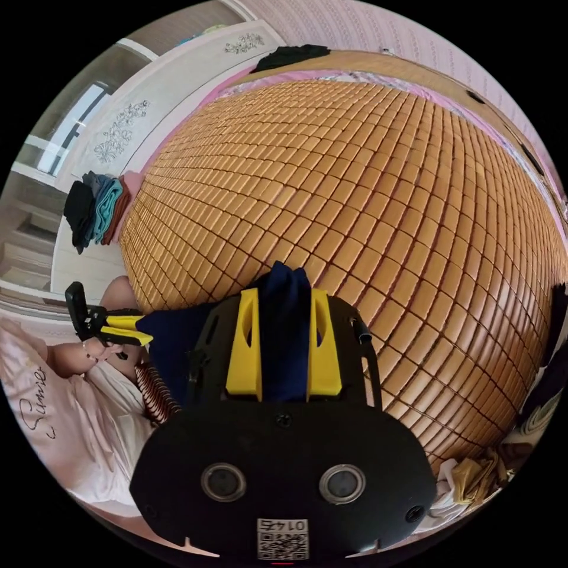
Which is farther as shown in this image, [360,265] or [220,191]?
[220,191]

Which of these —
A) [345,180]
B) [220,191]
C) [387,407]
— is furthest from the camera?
[220,191]

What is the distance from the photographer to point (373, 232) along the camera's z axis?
193 mm

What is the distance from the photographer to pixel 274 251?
0.236 meters

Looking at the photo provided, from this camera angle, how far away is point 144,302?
1.116 ft

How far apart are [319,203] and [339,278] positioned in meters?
0.117

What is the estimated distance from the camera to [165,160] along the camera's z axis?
1.626ft

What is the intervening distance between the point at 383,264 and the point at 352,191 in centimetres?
12.1

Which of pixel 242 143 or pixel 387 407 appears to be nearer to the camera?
pixel 387 407

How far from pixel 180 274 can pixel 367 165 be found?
1.312 ft

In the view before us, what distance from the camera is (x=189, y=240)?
0.303 m

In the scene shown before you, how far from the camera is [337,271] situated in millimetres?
201

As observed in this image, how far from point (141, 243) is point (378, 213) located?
2.038 feet

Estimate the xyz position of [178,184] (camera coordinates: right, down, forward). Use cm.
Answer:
(-31.2, -30.9, 37.2)

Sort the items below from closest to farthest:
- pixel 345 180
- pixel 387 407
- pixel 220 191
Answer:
pixel 387 407 < pixel 345 180 < pixel 220 191

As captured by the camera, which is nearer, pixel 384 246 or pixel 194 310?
pixel 384 246

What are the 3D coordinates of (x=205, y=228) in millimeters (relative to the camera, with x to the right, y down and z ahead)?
(-156, -121, 293)

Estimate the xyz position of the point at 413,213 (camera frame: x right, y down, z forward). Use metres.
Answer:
(0.180, -0.106, 0.175)

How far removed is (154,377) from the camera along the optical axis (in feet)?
1.226

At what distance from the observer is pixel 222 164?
1.034 ft

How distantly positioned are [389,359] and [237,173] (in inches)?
16.47

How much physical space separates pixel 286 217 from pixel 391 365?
0.813 feet

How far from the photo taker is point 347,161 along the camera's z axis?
0.714ft
